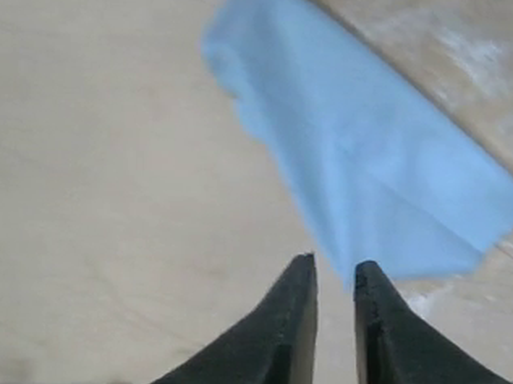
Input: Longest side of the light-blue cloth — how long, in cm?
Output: ~13.5cm
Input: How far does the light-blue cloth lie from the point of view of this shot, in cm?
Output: ~23.6cm
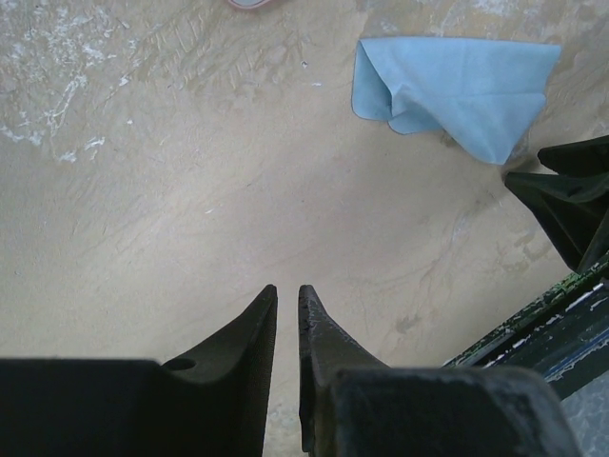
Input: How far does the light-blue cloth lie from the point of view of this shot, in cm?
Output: ~24.3cm
